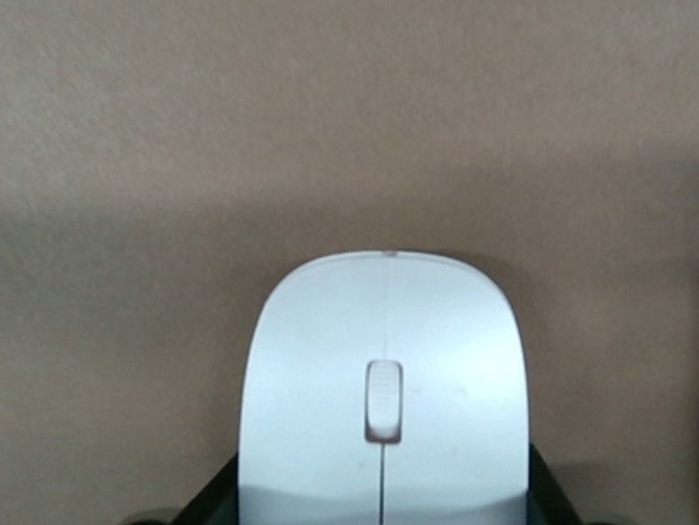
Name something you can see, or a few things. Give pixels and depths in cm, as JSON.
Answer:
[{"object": "mouse", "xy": [386, 415], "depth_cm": 12.6}]

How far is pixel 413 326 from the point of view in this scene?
0.13 m

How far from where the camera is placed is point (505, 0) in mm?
133

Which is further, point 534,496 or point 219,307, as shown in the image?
point 219,307

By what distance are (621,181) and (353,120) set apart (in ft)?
0.19

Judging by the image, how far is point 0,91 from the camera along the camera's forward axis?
0.492 ft

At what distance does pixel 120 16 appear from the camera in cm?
14.4

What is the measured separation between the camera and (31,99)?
0.490ft

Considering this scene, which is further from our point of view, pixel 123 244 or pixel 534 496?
pixel 123 244

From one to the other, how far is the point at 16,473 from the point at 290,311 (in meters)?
0.08

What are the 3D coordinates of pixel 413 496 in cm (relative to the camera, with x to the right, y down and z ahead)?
(1.2, 4.4, 12.5)

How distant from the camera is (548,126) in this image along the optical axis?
13.5 cm

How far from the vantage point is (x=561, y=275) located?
13.9cm

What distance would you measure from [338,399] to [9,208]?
0.280 feet

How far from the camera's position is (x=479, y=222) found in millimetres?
140

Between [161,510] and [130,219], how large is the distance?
0.216ft

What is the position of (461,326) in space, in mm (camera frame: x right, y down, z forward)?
(22, 12, 127)
